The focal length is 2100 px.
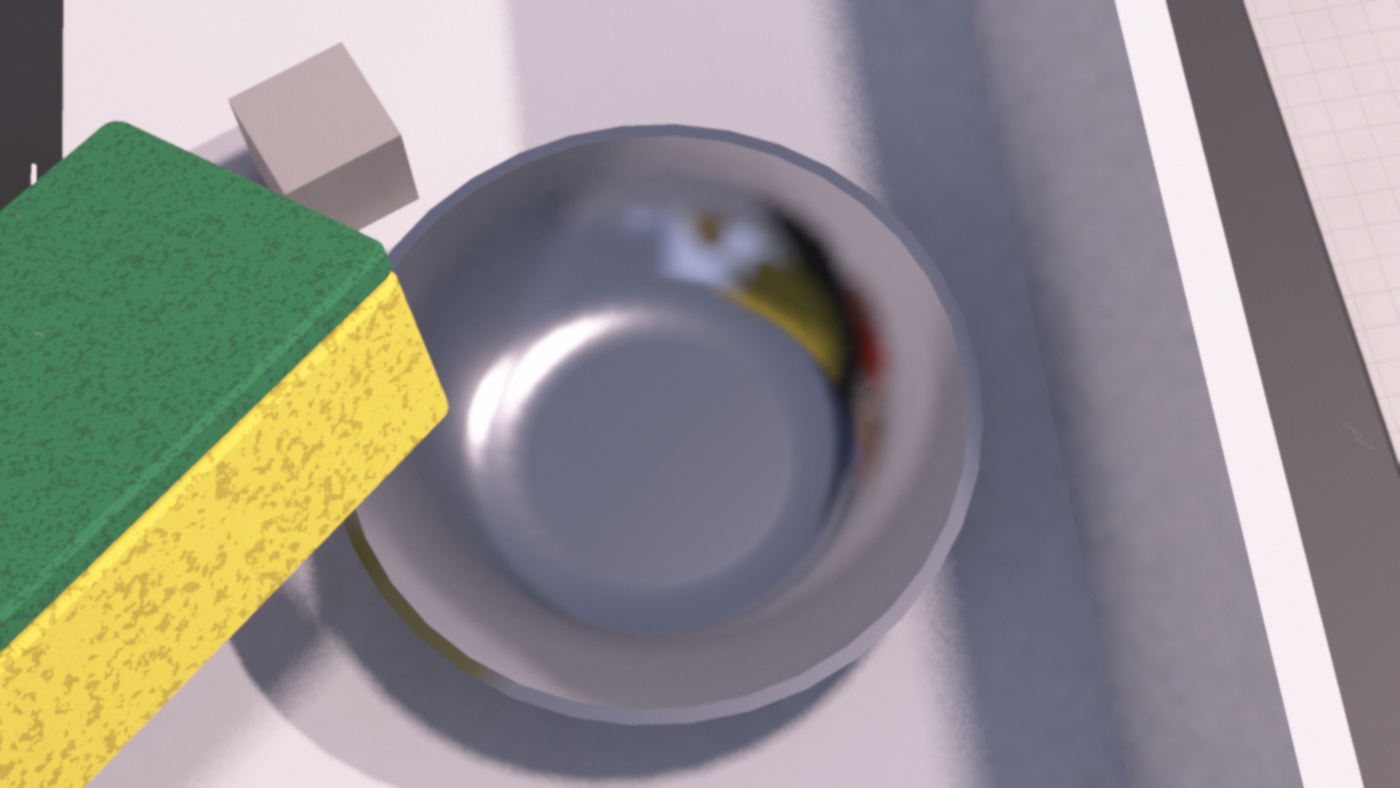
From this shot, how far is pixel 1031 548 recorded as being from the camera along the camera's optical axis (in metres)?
0.443

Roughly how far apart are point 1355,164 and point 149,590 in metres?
1.143

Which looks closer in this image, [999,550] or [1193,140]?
[1193,140]

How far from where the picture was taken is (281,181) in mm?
451

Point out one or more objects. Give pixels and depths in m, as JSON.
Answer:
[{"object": "bowl", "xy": [672, 426], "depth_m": 0.452}]

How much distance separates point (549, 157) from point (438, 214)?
0.027 meters

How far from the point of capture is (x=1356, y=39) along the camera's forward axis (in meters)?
1.364

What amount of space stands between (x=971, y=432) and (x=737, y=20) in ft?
0.438

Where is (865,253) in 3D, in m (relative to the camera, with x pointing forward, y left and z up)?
(0.444, -0.035, 0.030)

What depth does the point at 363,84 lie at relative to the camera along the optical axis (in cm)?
46.0

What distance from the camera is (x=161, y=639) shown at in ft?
1.038

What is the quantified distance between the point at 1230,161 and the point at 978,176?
59 mm

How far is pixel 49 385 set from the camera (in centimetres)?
31.7

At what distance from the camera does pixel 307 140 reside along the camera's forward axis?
455 mm

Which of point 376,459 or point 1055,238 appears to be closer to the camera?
point 376,459

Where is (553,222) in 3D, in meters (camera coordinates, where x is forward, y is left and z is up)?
(0.455, 0.032, 0.037)

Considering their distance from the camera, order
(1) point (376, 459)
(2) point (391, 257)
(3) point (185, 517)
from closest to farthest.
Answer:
(3) point (185, 517) → (1) point (376, 459) → (2) point (391, 257)

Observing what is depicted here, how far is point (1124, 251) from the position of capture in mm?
374
